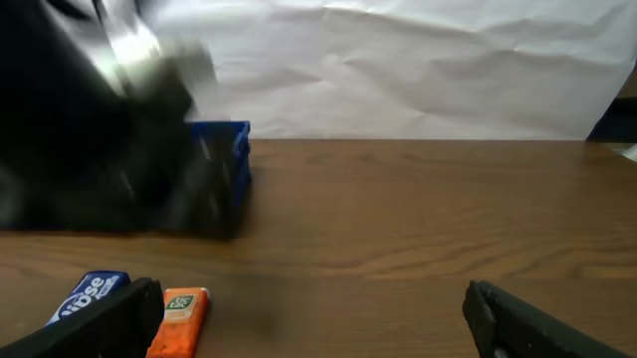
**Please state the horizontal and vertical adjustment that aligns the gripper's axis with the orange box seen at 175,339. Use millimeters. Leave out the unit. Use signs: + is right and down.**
[-108, +145]

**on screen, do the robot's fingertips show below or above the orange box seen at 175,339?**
above

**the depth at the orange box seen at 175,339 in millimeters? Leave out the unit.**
243

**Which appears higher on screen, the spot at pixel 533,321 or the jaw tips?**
the jaw tips

